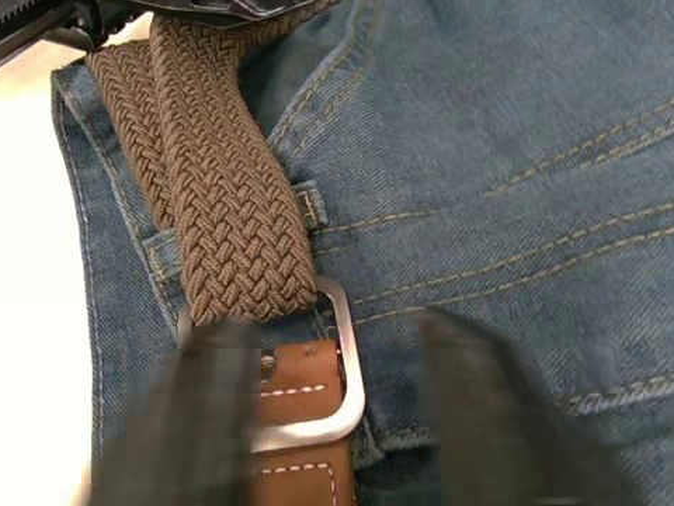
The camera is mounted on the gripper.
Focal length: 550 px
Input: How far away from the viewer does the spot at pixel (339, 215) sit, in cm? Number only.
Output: 14.0
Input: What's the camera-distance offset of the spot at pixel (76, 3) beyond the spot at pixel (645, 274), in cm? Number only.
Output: 6.0
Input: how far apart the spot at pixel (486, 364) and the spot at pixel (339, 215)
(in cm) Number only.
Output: 7.1
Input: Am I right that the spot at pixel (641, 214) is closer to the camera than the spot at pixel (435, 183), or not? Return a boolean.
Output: true
